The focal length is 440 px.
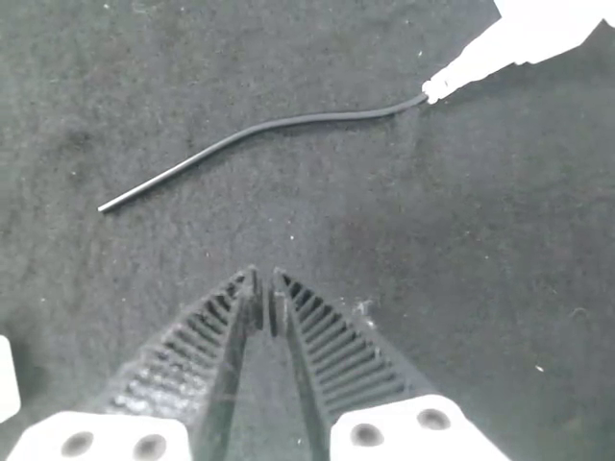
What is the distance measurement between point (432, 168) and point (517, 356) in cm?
7.0

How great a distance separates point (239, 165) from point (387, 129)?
0.06 meters

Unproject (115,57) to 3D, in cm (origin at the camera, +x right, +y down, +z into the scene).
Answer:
(-7.2, -6.5, 17.0)

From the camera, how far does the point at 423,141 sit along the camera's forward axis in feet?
0.51

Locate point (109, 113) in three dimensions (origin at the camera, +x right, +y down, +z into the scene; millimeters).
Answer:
(-74, -42, 168)

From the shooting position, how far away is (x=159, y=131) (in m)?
0.17

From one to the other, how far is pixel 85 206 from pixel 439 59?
142 mm

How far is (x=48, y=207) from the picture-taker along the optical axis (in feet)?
0.55

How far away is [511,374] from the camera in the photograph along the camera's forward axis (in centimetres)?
14.6

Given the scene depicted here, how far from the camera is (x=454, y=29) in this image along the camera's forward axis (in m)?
0.16

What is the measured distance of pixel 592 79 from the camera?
0.15 meters

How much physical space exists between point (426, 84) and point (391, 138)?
0.075ft

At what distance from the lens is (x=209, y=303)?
11.4 centimetres

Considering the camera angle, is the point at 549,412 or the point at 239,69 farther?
the point at 239,69

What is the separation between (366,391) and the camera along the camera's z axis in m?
0.09
